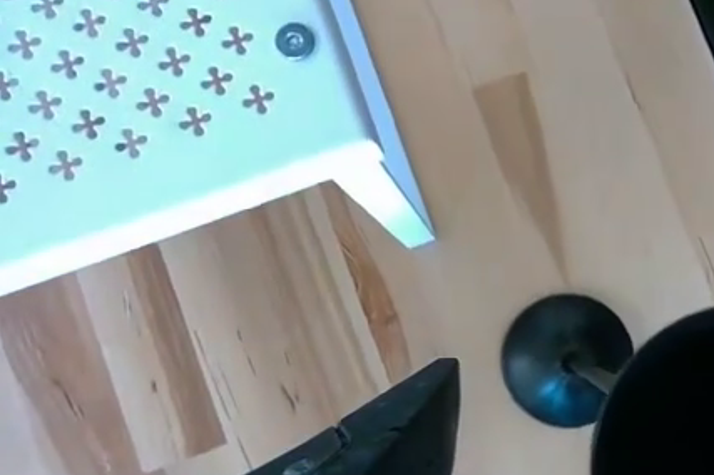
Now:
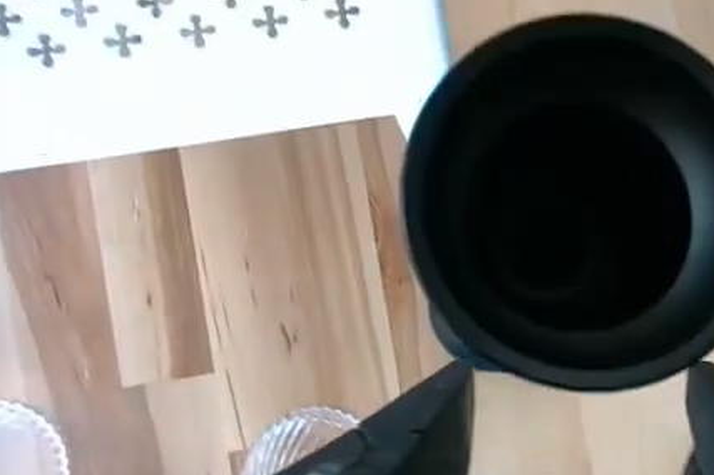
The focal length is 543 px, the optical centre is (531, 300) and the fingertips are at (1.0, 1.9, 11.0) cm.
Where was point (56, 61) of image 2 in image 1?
[9, 196]
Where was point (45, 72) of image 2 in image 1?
[3, 209]
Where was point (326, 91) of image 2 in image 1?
[260, 176]
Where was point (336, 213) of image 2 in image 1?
[315, 271]
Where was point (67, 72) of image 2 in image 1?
[22, 204]
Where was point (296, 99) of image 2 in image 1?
[234, 188]
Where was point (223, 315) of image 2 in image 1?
[225, 387]
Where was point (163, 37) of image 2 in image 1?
[99, 157]
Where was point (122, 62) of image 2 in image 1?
[67, 187]
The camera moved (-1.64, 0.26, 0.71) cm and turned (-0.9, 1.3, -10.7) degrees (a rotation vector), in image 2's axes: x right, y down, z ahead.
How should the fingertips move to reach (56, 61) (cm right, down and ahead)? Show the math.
Same point in image 1: (9, 196)
Lens distortion: small
Corrected for the turn = (9, 196) rotated by (0.9, -1.3, 10.7) degrees = (13, 86)
Disparity in x = 13 - 56 = -43 px
Pixels from centre = 13 - 531 = -518 px
Depth = (focal length × move right - pixels from centre × move ahead) / disparity = (543 × (-1.64) - (-518) × 0.71) / (-43) = (-890.52 - (-367.78)) / (-43) = -522.74 / (-43) = 12.2 cm
Right of the camera = (x - centre x) × depth / focal length = (56 - 531) × 12.2 / 543 = -10.7 cm
Down from the camera = (y - centre y) × depth / focal length = (61 - 300) × 12.2 / 543 = -5.4 cm
Offset = (right, down, depth) - fingertips = (-10.7, -5.4, 12.2) - (1.0, 1.9, 11.0) = (-11.7, -7.3, 1.2) cm
Is that point where the fingertips would close? no
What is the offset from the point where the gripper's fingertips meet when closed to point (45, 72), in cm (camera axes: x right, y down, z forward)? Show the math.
Same point in image 1: (3, 209)
Lens distortion: small
Corrected for the turn = (3, 209) rotated by (0.9, -1.3, 10.7) degrees = (4, 98)
Disparity in x = 4 - 45 = -41 px
Pixels from centre = 4 - 531 = -527 px
Depth = (focal length × move right - pixels from centre × move ahead) / disparity = (543 × (-1.64) - (-527) × 0.71) / (-41) = (-890.52 - (-374.17)) / (-41) = -516.35 / (-41) = 12.6 cm
Right of the camera = (x - centre x) × depth / focal length = (45 - 531) × 12.6 / 543 = -11.3 cm
Down from the camera = (y - centre y) × depth / focal length = (72 - 300) × 12.6 / 543 = -5.3 cm
Offset = (right, down, depth) - fingertips = (-11.3, -5.3, 12.6) - (1.0, 1.9, 11.0) = (-12.3, -7.2, 1.6) cm
Is that point where the fingertips would close? no
